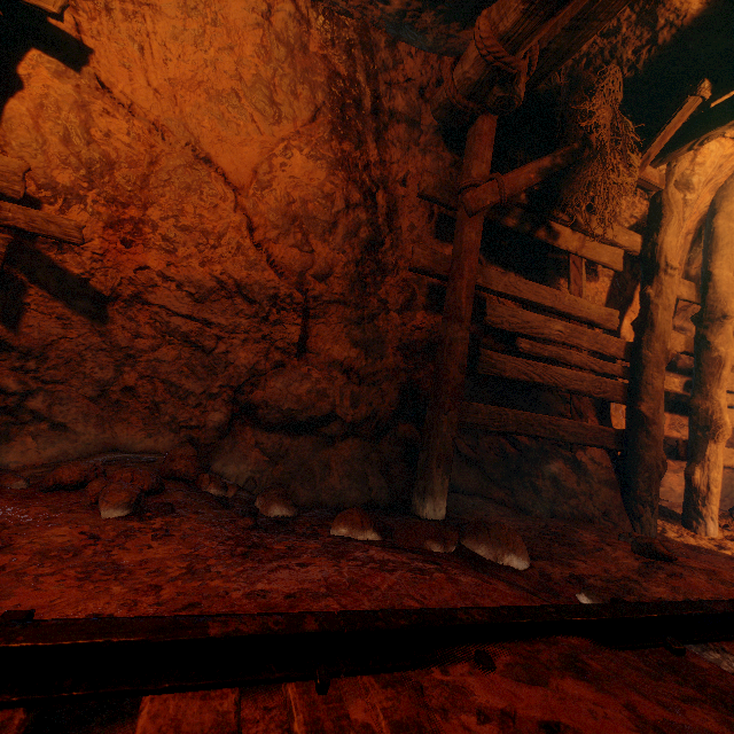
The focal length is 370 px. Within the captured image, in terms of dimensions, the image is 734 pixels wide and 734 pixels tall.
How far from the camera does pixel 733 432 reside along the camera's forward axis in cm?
616

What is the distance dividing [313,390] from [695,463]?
464cm

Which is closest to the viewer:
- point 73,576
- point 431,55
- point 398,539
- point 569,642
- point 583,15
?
point 569,642

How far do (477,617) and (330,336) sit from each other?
2.64 m

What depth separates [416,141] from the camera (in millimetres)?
3879

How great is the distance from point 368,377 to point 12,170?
293cm

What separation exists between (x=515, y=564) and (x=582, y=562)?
61cm

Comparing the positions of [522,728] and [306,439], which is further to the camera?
[306,439]

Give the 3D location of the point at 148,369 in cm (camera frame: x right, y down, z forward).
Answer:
(-182, 2, 306)

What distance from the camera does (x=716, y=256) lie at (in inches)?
181

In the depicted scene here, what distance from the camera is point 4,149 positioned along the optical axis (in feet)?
8.15

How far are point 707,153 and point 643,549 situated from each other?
4.41 meters

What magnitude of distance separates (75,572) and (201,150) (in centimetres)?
325

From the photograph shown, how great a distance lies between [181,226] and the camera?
3.06 metres

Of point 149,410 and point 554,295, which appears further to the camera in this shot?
point 554,295

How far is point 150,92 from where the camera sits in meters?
3.11

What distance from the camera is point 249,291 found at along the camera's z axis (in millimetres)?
3170

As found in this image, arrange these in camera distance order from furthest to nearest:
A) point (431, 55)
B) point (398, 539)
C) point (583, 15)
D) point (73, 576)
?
1. point (431, 55)
2. point (583, 15)
3. point (398, 539)
4. point (73, 576)

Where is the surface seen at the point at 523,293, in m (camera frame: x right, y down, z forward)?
(1.59, -0.75, 3.73)

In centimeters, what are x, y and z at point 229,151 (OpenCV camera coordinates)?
(-123, -194, 330)

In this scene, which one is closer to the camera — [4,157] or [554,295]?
[4,157]

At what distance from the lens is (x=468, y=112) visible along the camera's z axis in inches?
132

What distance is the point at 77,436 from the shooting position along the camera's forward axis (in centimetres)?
285
